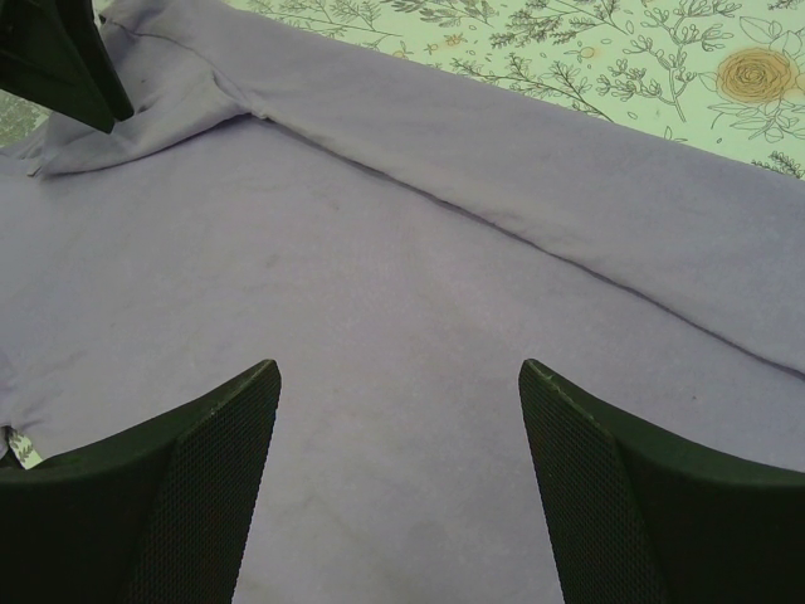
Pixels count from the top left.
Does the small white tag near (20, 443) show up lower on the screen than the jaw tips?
Yes.
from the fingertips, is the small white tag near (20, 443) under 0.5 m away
Yes.
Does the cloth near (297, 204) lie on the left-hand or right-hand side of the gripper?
Left.
